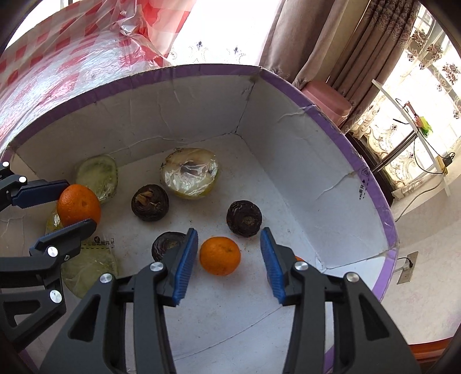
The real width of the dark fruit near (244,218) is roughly 0.038 m.
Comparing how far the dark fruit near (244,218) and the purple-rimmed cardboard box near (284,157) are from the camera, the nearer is the dark fruit.
